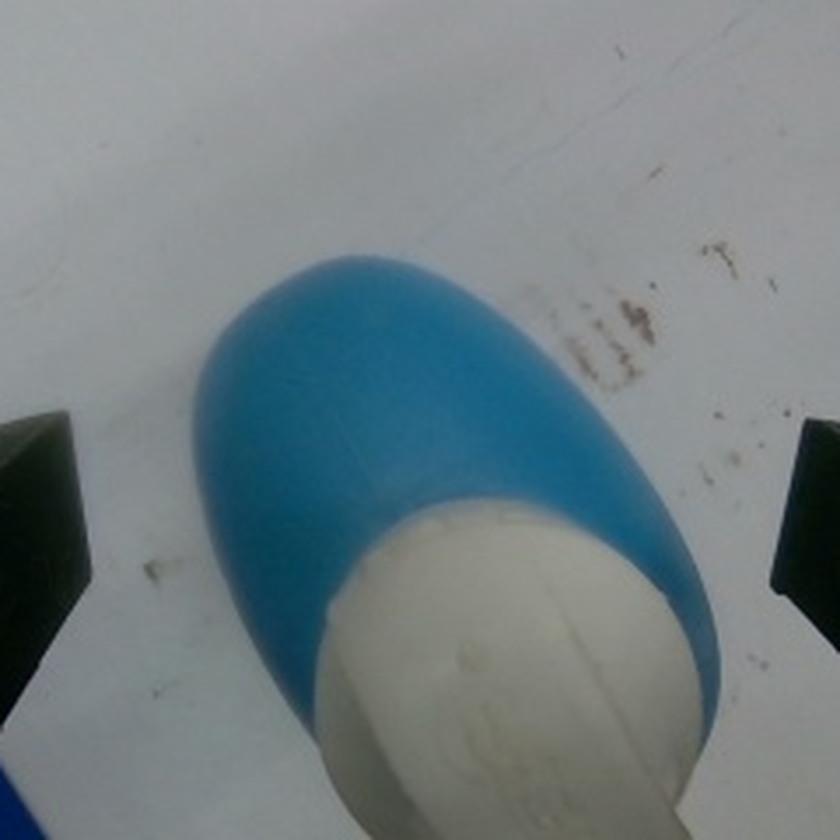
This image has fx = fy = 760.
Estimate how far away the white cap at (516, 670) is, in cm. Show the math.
Actual span ≈ 2.9 cm
Opposite edges: (320, 670), (694, 670)
Span in pixels = 694 − 320 = 374 px
Depth = focal length × actual span ÷ span in pixels = 760 × 2.9 ÷ 374 = 5.9 cm
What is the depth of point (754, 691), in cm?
24.8
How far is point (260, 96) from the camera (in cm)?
24.8
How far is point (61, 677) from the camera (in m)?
0.261
